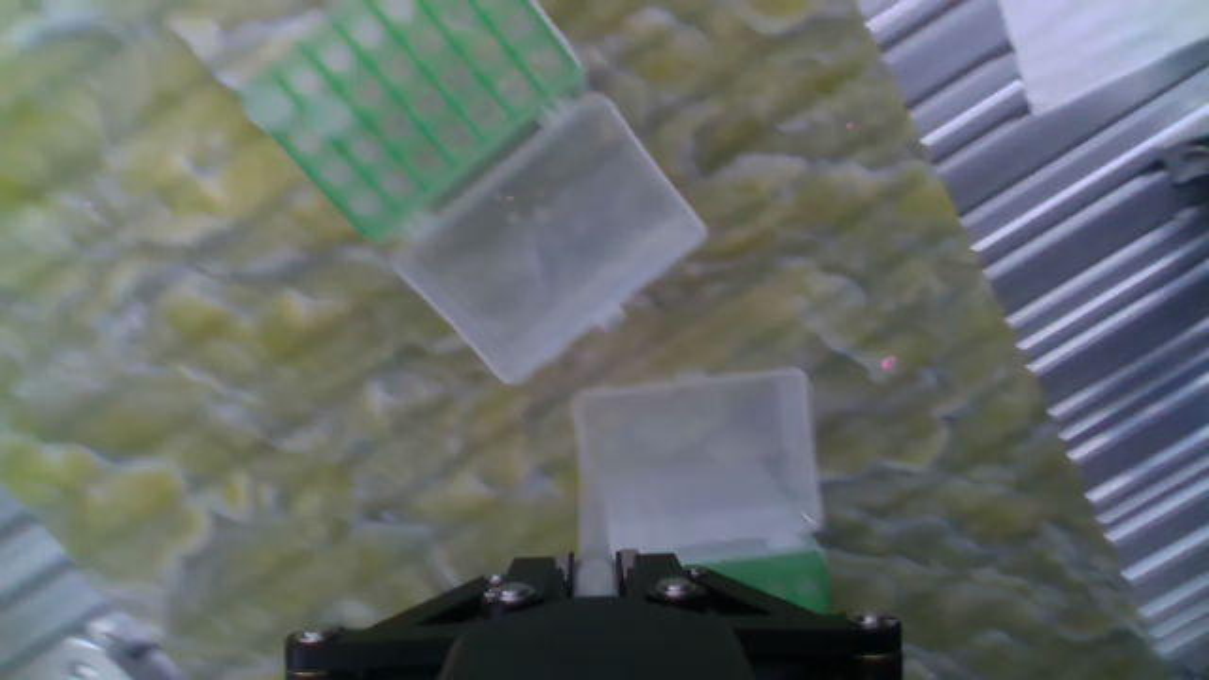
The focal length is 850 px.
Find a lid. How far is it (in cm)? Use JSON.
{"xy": [573, 225], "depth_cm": 52.6}
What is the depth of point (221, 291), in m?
0.522
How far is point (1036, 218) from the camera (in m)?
0.554
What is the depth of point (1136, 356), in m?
0.590
